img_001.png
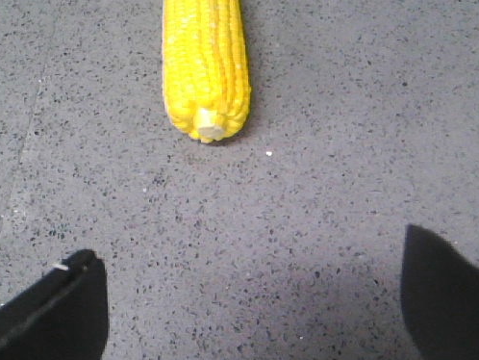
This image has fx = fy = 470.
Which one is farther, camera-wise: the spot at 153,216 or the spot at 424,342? The spot at 153,216.
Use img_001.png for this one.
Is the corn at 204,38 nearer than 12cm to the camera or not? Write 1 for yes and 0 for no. 0
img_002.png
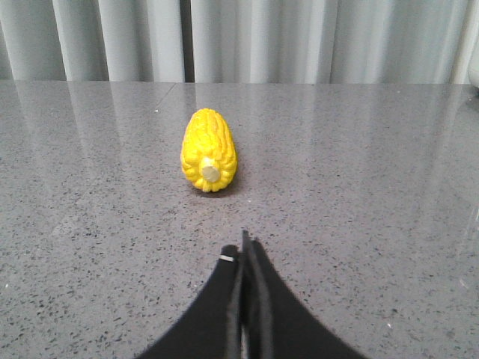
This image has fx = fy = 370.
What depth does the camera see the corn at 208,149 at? 31.0cm.
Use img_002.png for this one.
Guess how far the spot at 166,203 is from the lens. 31.4cm.
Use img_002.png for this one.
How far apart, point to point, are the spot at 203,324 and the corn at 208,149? 24.4cm.
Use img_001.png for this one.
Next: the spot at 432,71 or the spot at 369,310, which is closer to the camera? The spot at 369,310.
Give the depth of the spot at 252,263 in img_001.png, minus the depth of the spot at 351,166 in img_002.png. -12.3cm.
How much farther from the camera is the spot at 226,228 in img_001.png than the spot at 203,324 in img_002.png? 19.7cm.
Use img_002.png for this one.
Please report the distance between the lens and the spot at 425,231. 27.9cm.
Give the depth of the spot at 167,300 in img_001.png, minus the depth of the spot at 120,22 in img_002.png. -45.5cm.
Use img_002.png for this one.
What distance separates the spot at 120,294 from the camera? 21.9cm.
